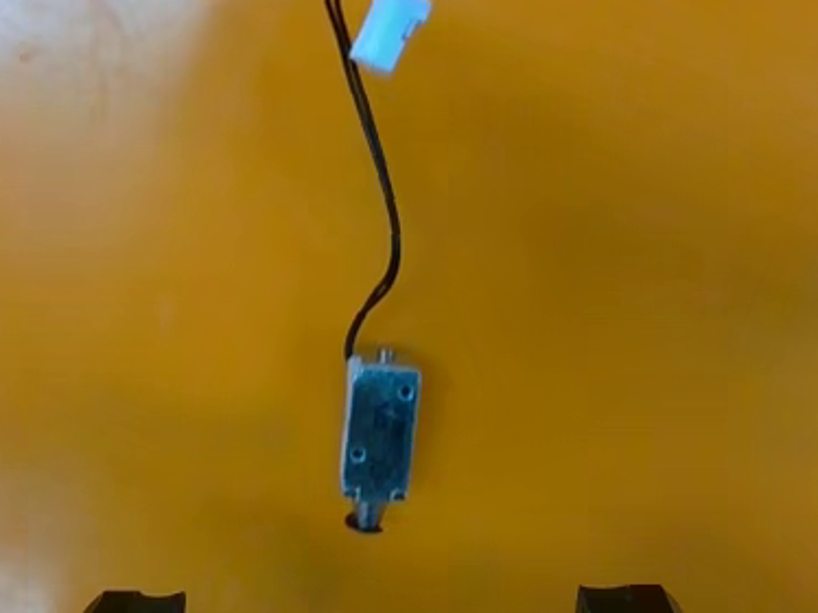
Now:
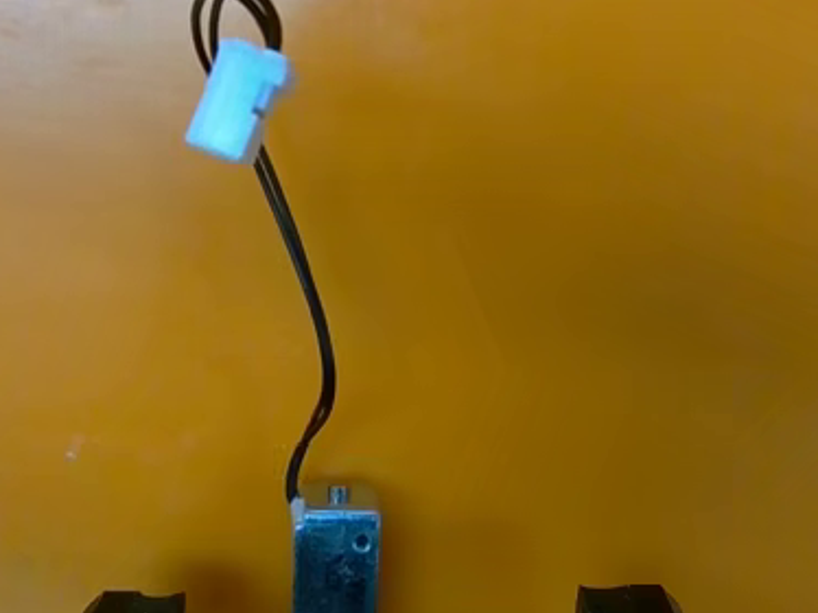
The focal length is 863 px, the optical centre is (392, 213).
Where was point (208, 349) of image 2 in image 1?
[286, 232]
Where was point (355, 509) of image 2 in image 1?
[401, 365]
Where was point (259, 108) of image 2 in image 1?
[406, 36]
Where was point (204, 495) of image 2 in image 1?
[273, 350]
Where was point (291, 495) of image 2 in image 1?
[349, 353]
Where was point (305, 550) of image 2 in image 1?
[359, 395]
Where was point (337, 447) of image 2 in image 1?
[384, 318]
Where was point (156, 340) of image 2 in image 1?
[244, 221]
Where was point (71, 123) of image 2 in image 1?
[186, 37]
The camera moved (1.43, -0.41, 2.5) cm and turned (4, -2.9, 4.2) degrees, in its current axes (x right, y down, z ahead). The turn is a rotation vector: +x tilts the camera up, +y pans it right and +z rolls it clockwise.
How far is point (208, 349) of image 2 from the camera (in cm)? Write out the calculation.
Match in image 1: (286, 232)
Lens distortion: small
Without the rotation = (286, 232) rotated by (-4, 2.9, -4.2) degrees = (334, 298)
Disparity in x = 334 - 208 = 126 px
Pixels from centre = 334 - 392 = -58 px
Depth = (focal length × move right - pixels from centre × move ahead) / disparity = (863 × 1.43 - (-58) × 2.5) / 126 = (1234.09 - (-145)) / 126 = 1379.09 / 126 = 10.9 cm
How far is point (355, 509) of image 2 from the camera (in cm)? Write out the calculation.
Match in image 1: (401, 365)
Lens distortion: small
Without the rotation = (401, 365) rotated by (-4, 2.9, -4.2) degrees = (459, 426)
Disparity in x = 459 - 355 = 104 px
Pixels from centre = 459 - 392 = 67 px
Depth = (focal length × move right - pixels from centre × move ahead) / disparity = (863 × 1.43 - 67 × 2.5) / 104 = (1234.09 - 167.5) / 104 = 1066.59 / 104 = 10.3 cm
